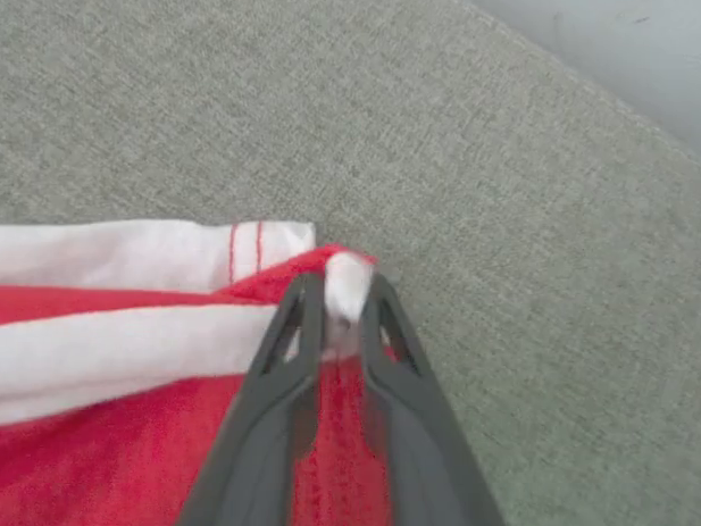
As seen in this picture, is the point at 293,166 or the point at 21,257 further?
the point at 293,166

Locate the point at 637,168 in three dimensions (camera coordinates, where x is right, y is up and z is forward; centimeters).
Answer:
(8.6, 2.8, 16.7)

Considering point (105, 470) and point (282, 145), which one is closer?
point (105, 470)

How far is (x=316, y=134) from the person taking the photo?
14.8cm

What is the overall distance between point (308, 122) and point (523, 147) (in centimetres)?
6.2

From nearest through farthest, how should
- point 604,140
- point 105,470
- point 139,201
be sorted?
point 105,470 < point 139,201 < point 604,140

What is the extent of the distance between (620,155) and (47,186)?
0.158 meters

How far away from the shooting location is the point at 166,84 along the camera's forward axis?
14.3 centimetres

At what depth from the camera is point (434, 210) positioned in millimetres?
149

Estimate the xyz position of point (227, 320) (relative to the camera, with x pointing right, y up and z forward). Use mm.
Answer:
(-26, -12, 117)

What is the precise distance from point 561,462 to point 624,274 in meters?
0.054

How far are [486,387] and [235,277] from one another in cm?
6.7

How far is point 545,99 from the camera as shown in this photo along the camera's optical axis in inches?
6.55

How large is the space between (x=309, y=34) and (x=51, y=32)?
69 mm

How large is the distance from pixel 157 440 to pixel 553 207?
0.383 feet

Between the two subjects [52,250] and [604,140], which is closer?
[52,250]

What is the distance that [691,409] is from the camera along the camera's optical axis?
15.1 cm

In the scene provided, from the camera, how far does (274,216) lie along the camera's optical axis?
0.140m

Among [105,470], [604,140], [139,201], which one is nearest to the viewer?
[105,470]

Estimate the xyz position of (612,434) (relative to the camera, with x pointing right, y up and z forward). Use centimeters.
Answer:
(6.6, -4.3, 14.5)

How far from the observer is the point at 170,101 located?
0.142m

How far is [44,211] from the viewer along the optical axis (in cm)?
12.9

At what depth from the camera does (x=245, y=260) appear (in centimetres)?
13.3
